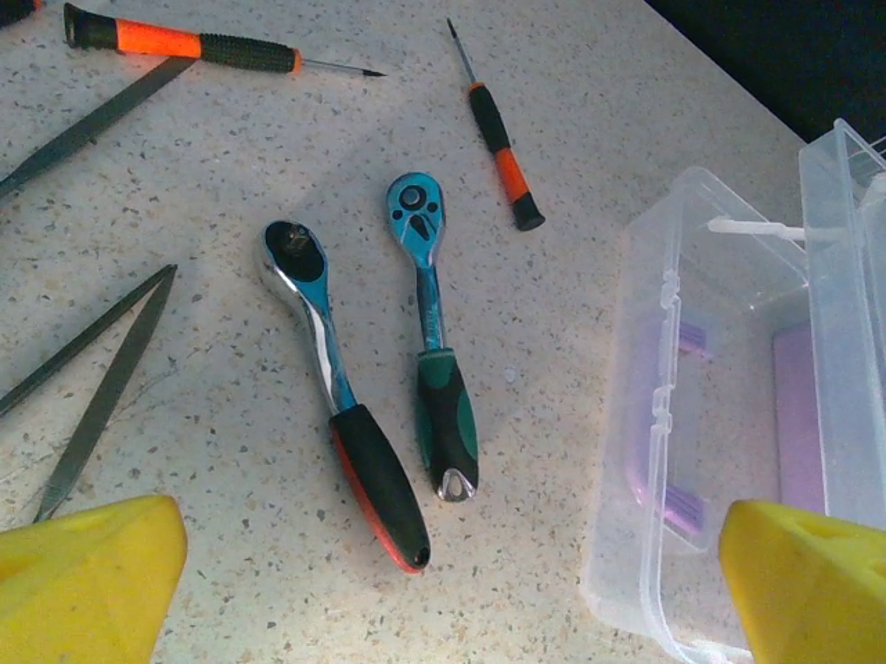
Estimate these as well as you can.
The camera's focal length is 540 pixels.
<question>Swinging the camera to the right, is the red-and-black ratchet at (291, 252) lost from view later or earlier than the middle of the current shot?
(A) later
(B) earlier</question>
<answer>B</answer>
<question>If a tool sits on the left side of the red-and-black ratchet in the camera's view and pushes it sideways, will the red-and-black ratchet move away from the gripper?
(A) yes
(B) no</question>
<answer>B</answer>
